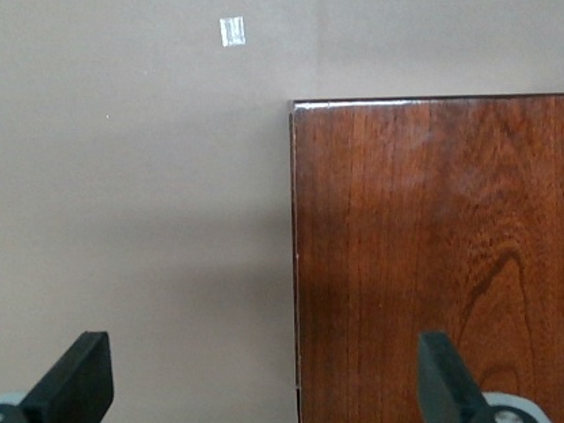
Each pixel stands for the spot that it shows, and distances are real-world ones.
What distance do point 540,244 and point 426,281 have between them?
8.7 cm

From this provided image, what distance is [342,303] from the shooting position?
0.395 m

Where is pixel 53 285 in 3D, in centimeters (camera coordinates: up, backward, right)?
(-8.6, -60.9, -26.6)

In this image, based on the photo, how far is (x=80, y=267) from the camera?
605 mm

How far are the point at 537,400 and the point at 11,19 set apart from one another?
0.617 m

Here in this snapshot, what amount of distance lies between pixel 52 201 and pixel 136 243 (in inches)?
4.19

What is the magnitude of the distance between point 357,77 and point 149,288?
33.3 cm

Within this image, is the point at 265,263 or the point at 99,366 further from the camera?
the point at 265,263

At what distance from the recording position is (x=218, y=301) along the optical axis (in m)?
0.613

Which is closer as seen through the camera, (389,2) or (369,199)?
(369,199)

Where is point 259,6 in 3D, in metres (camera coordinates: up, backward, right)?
(0.219, -0.547, -0.024)

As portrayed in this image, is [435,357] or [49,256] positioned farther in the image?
[49,256]

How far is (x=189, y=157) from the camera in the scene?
0.580 metres

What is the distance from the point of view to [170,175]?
0.584 m

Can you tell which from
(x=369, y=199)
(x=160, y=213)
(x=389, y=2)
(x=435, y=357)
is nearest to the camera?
(x=435, y=357)

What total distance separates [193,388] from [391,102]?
1.418 feet

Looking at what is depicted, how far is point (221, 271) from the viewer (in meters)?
0.606

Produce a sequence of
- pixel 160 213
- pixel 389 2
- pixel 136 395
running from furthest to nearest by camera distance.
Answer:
pixel 136 395 → pixel 160 213 → pixel 389 2

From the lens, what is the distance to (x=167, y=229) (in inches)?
23.46

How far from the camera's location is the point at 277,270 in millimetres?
605

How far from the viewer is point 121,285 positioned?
23.98 inches

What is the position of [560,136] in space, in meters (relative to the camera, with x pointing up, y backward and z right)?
(0.053, -0.372, 0.197)

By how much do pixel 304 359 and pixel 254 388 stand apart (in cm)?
25.4
